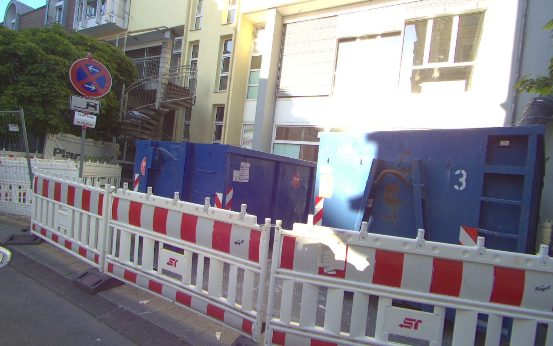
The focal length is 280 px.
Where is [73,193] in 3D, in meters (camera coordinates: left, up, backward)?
(2.66, -0.16, -3.71)

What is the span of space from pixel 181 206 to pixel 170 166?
0.84 metres

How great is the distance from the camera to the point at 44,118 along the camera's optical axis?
7.96 metres

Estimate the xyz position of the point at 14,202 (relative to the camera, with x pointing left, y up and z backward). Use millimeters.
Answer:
(5028, -399, -5430)

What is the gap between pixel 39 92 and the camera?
7824mm

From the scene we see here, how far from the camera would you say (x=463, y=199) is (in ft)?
9.52

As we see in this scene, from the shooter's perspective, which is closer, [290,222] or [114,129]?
[290,222]

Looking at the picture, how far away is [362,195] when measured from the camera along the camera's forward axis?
11.9ft

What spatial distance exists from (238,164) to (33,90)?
7.30 metres

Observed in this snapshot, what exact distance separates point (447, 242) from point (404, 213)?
1.67ft

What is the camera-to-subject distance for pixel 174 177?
4.65 metres

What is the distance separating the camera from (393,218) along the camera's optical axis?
335cm

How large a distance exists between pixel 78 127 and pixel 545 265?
1216cm

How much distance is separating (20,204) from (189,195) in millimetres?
3740

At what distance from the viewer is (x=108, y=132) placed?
37.2 feet

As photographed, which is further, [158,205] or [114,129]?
[114,129]

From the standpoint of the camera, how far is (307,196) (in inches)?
235

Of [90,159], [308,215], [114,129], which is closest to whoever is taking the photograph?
[308,215]

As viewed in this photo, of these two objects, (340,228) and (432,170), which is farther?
(340,228)

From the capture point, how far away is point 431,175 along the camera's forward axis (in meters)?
3.12

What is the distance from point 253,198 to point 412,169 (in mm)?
2372

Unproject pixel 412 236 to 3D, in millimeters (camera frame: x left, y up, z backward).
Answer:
(-1528, -599, -3212)

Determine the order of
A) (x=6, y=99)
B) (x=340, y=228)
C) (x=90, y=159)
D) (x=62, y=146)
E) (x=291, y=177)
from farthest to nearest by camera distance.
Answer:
(x=90, y=159) > (x=62, y=146) > (x=6, y=99) > (x=291, y=177) > (x=340, y=228)
